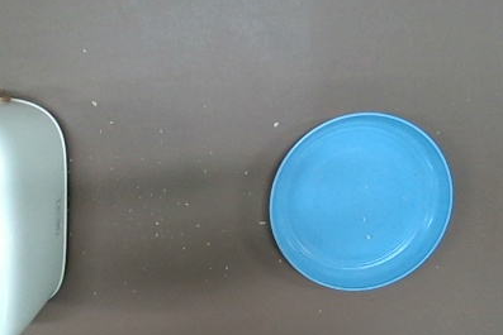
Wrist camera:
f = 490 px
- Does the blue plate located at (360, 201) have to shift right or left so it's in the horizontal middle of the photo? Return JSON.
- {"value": "left"}
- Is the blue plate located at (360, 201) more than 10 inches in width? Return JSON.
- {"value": false}
